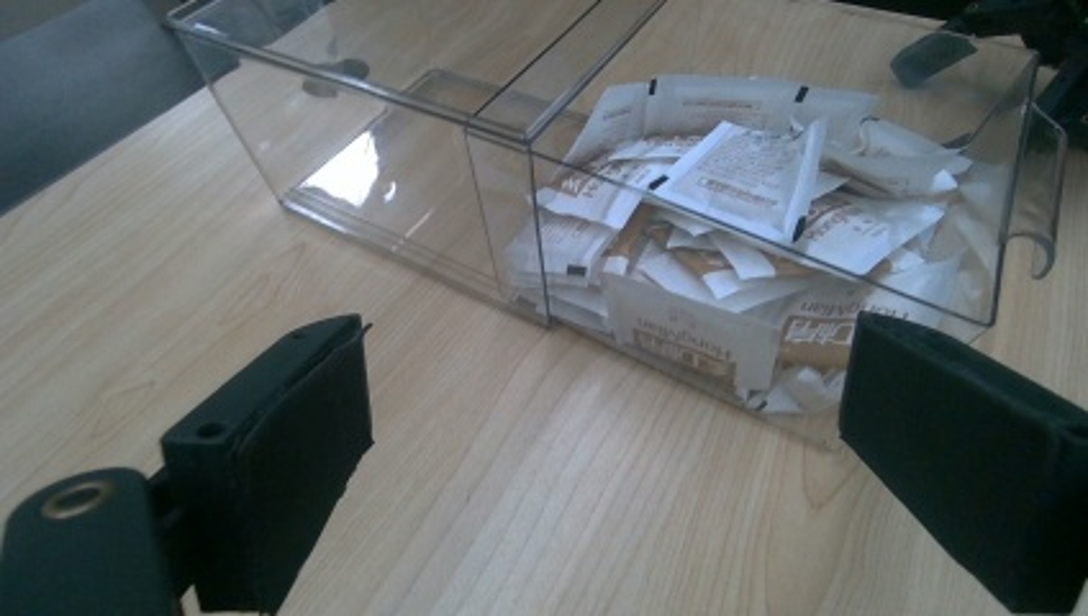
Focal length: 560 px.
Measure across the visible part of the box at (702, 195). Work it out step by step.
True size ≈ 40.9 cm
Opposite edges: (214, 93), (1045, 268)
Apparent size = √((1045 − 214)² + (268 − 93)²) = 849 px
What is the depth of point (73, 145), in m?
1.391
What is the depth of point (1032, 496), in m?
0.063
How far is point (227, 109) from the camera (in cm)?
27.0
